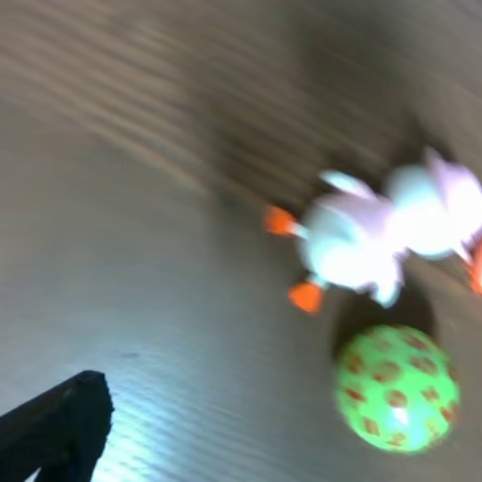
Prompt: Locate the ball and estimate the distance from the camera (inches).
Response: [396, 388], 8 in

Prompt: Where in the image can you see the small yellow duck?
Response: I can't see the small yellow duck here.

